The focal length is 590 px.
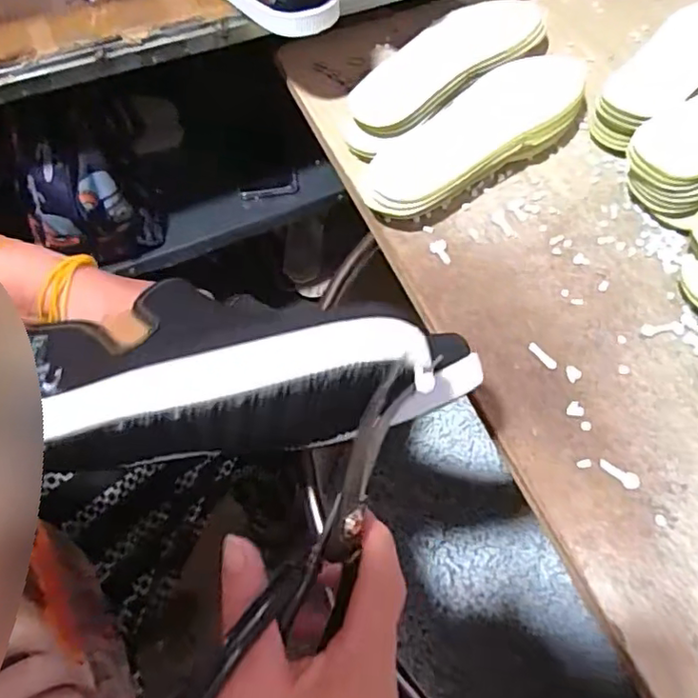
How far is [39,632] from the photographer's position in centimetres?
25.8

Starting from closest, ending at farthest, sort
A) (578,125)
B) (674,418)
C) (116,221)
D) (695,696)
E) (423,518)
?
(695,696) → (674,418) → (578,125) → (116,221) → (423,518)

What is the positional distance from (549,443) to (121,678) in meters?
0.30

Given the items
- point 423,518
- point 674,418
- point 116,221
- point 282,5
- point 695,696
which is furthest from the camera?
point 423,518

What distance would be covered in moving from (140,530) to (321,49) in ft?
1.69

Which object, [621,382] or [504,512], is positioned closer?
[621,382]

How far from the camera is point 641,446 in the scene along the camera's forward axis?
0.41 meters

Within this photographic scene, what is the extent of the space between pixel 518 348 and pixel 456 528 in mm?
450

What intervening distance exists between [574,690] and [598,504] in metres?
0.47

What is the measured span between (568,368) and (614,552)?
12.1 cm

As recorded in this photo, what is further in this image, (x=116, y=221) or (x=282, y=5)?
(x=116, y=221)

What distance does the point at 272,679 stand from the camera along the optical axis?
0.748 ft

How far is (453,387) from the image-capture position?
315 mm

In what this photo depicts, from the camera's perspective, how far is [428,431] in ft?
3.06

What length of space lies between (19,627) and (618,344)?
1.314 feet

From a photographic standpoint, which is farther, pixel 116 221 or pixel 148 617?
pixel 116 221

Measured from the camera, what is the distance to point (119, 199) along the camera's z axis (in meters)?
0.63

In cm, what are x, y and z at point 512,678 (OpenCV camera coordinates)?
(18.9, 36.8, 74.1)

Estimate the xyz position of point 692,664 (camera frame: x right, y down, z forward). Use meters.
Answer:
(0.191, 0.170, 0.356)

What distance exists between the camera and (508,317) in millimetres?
458

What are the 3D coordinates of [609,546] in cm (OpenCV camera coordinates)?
(16.2, 11.7, 38.6)

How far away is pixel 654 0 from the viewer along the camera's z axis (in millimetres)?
642

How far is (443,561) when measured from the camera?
79.2cm
